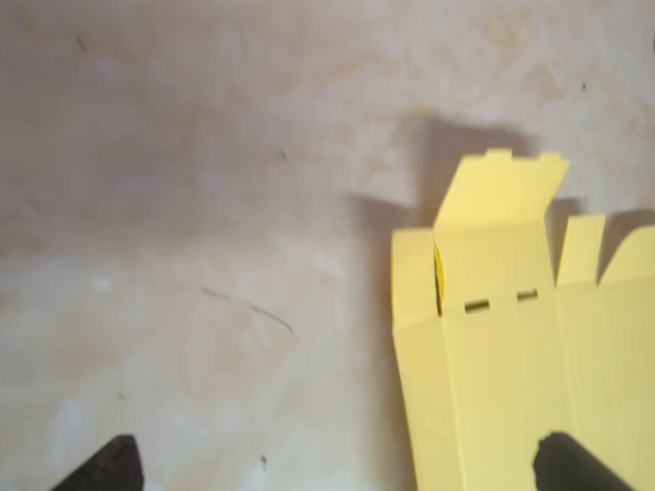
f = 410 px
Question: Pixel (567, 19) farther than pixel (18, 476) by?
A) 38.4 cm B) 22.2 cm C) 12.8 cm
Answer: C

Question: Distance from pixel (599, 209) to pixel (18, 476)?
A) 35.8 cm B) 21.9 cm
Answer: A

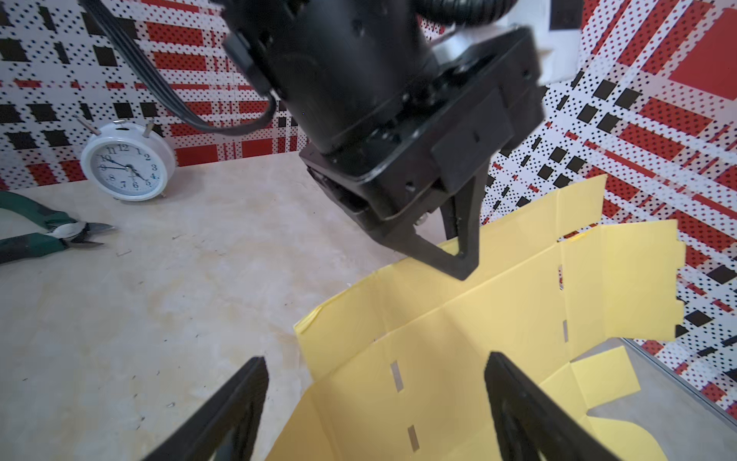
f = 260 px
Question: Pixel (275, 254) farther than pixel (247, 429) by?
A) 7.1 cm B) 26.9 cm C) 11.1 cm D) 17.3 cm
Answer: B

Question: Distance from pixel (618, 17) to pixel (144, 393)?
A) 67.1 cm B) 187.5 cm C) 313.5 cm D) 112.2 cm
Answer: A

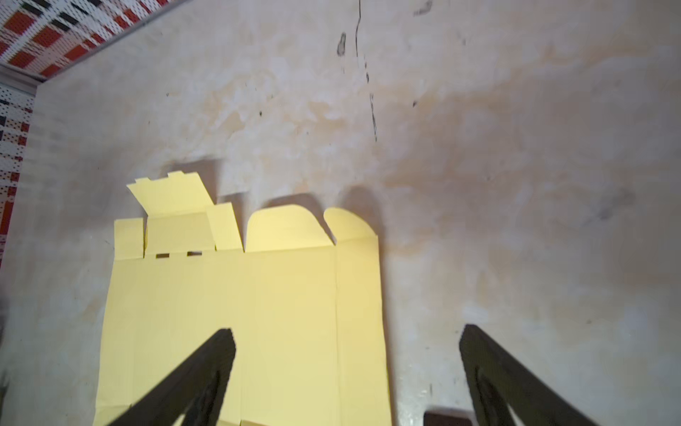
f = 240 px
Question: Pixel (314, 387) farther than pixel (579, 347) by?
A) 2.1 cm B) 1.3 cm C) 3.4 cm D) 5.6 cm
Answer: D

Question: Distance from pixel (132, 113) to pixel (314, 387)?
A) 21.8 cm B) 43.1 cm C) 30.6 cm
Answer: B

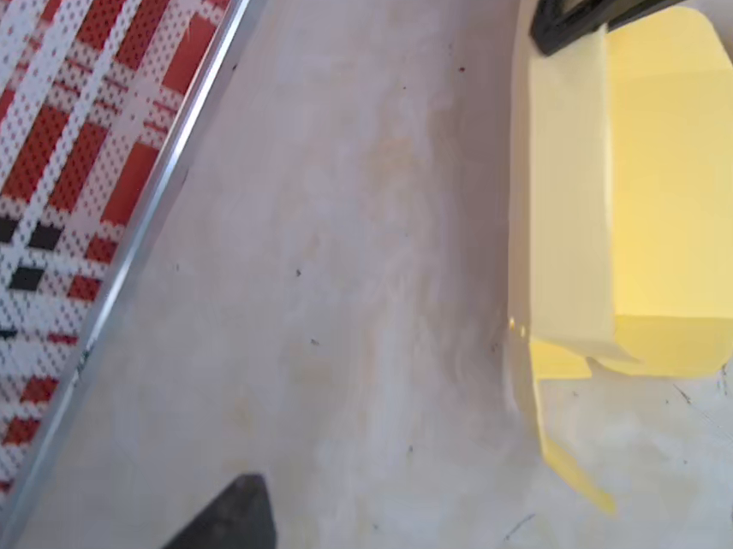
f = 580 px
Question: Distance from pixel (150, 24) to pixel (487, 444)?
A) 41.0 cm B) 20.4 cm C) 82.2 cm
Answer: A

